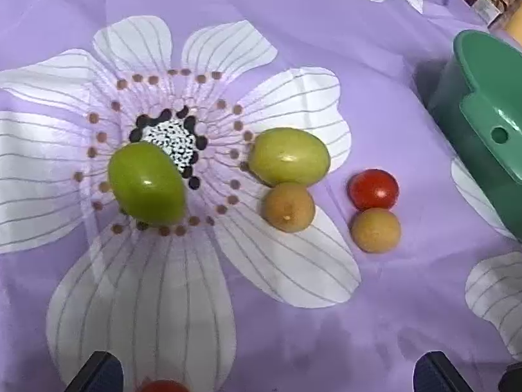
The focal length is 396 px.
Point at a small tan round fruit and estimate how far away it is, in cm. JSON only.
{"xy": [289, 204], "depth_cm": 20.0}
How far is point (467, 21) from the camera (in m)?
0.453
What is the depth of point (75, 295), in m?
0.151
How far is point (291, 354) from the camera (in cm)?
18.3
